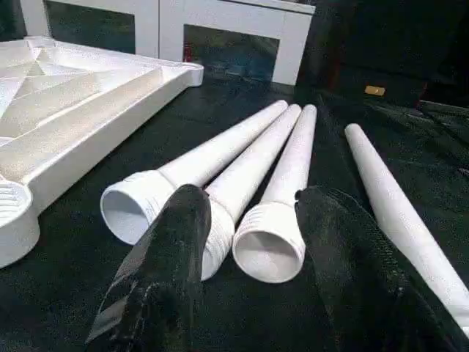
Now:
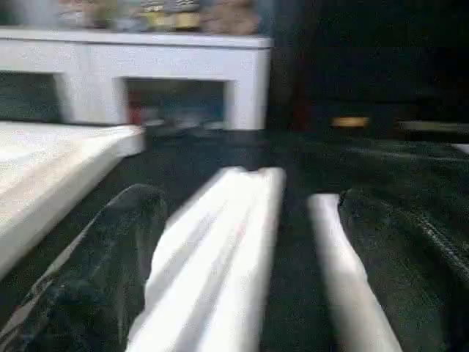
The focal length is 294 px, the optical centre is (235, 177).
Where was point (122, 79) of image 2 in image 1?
[186, 26]
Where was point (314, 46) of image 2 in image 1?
[353, 17]
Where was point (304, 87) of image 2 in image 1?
[338, 53]
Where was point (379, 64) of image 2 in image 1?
[408, 40]
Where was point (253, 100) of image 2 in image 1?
[294, 58]
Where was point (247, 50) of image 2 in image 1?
[296, 14]
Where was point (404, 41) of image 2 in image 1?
[433, 21]
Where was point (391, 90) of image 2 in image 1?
[414, 65]
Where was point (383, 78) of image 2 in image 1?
[408, 54]
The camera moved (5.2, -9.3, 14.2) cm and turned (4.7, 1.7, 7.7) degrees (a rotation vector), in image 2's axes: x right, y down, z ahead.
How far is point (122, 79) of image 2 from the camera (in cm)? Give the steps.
Same point in image 1: (186, 26)
Lens distortion: small
Corrected for the turn = (186, 26) rotated by (-4.7, -1.7, -7.7) degrees = (161, 63)
Parallax in x = 161 - 122 = 39 px
Pixels from centre = 161 - 235 = -74 px
Depth = (focal length · move right - pixels from centre · move ahead) / parallax = (294 · 5.2 - (-74) · 14.2) / 39 = (1528.8 - (-1050.8)) / 39 = 2579.6 / 39 = 66.1 cm
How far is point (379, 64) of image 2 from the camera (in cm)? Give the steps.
Same point in image 1: (408, 40)
Lens distortion: small
Corrected for the turn = (408, 40) rotated by (-4.7, -1.7, -7.7) degrees = (373, 50)
Parallax in y = 50 - 64 = -14 px
Pixels from centre = 50 - 177 = -127 px
Depth = (focal length · move down - pixels from centre · move ahead) / parallax = (294 · (-9.3) - (-127) · 14.2) / (-14) = (-2734.2 - (-1803.4)) / (-14) = -930.8 / (-14) = 66.5 cm
